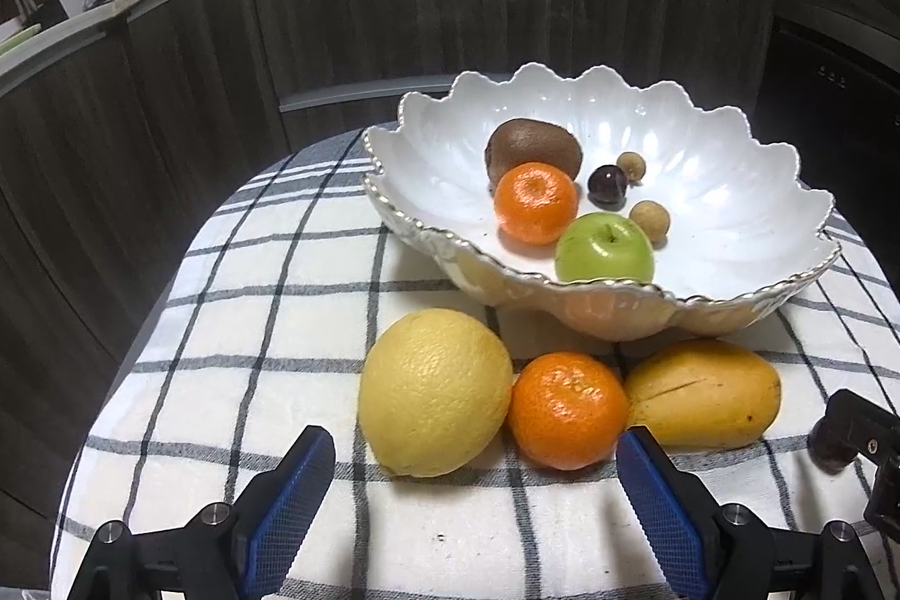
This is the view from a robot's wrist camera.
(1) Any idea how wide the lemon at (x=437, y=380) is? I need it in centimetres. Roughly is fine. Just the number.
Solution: 5
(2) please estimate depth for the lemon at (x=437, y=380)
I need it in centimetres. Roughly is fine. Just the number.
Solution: 13
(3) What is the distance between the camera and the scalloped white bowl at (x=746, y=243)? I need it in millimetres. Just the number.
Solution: 222
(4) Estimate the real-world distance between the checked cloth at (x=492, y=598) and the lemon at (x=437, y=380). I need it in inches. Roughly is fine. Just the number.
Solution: 3
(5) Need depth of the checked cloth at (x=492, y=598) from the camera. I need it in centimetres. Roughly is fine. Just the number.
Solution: 12
